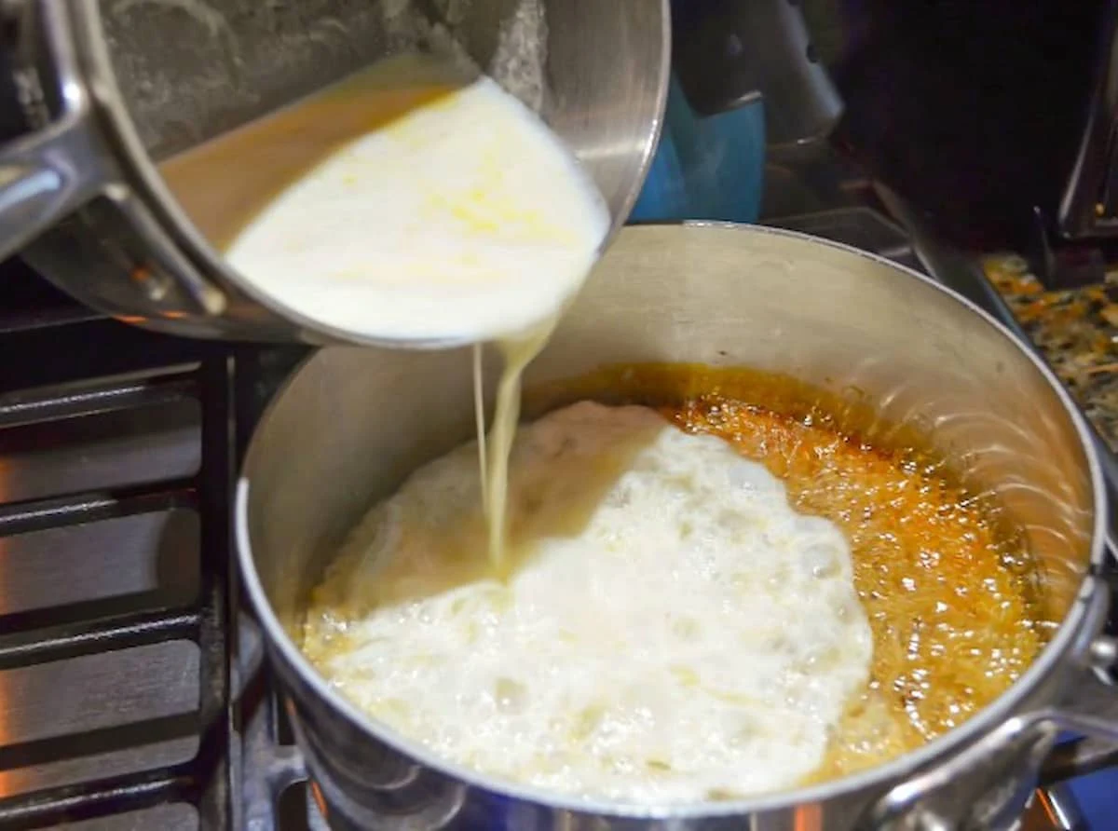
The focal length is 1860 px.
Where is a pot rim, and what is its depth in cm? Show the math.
Location: (743, 804)
Edges: (301, 676), (1099, 563)
Span in pixels = √((1099 - 301)² + (676 - 563)²) = 806 px
True span ≈ 20.0 cm
Distance from the camera = focal length × true span / span in pixels = 1860 × 20.0 / 806 = 46.2 cm
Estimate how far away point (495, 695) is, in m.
0.560
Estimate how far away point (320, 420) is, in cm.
58.7
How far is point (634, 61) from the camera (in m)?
0.554
